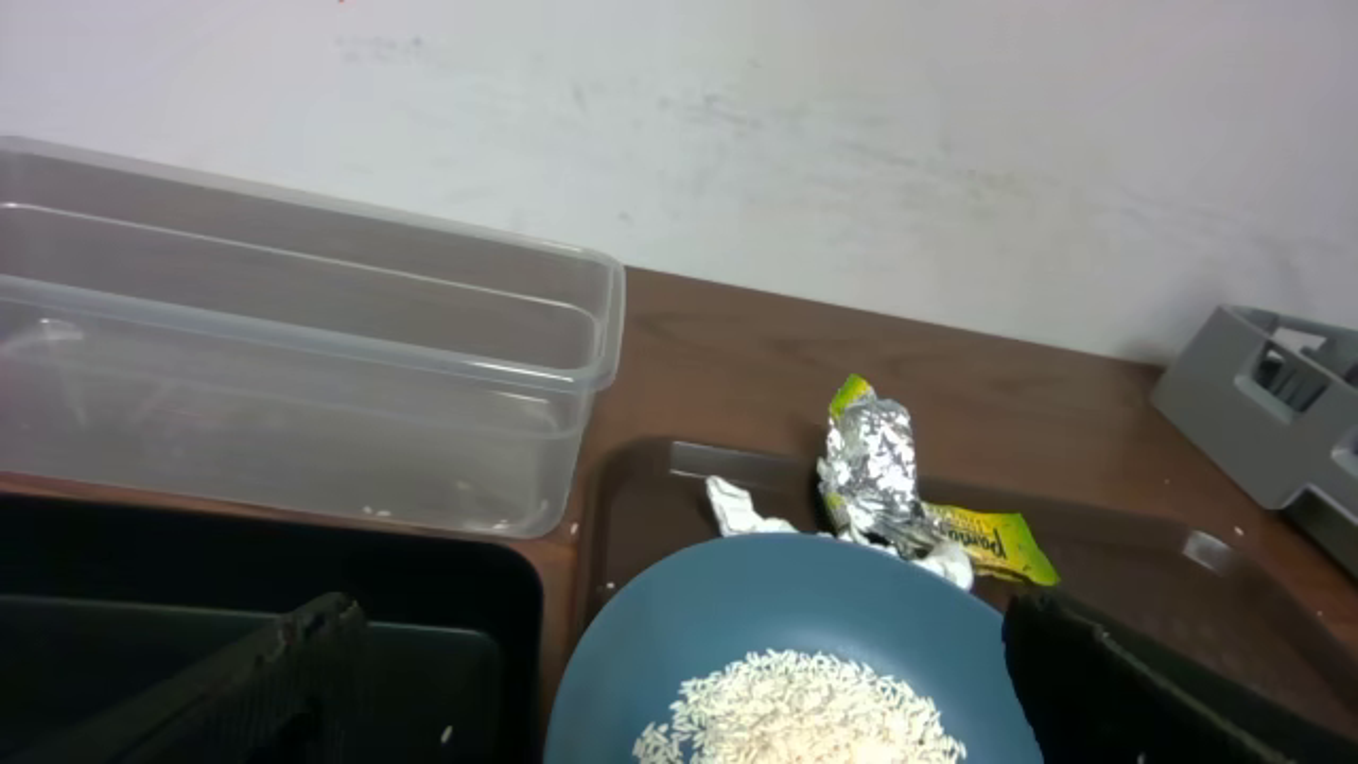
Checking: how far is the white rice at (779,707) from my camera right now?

About 26.7cm

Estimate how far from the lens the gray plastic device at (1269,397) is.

About 52.4cm

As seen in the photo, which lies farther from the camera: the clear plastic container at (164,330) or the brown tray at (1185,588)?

The brown tray

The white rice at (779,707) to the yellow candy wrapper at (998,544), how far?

About 18.6cm

